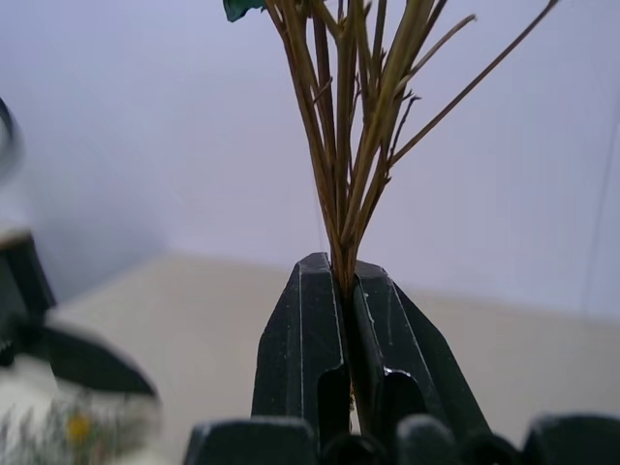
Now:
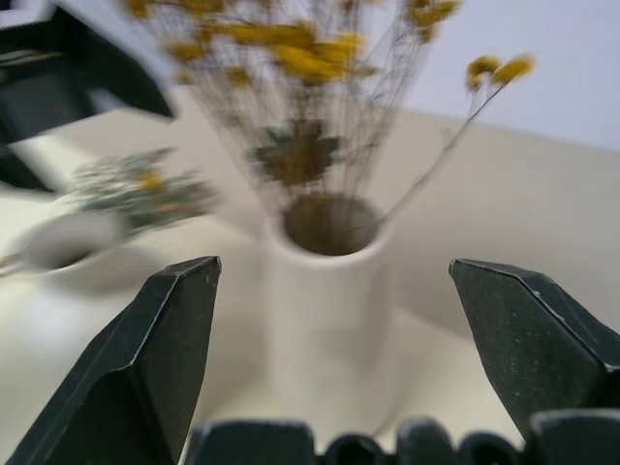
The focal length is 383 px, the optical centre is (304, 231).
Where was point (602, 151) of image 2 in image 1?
[513, 305]
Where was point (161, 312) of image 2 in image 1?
on the gripper
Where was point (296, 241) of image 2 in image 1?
out of view
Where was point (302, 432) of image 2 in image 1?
on the gripper
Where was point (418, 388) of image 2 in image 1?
out of view
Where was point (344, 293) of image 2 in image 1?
out of view
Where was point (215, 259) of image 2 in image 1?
on the gripper
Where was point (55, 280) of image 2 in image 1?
out of view
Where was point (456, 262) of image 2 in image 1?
on the gripper
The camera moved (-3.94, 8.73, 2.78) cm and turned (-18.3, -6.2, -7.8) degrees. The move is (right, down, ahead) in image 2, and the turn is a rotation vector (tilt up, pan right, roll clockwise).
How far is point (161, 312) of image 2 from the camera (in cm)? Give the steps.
Match in image 1: it moves with the camera, so can't triangulate
Depth ≈ 6.6 cm
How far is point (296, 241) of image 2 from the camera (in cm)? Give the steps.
Match in image 1: out of view, so can't triangulate
Depth ≈ 19.4 cm
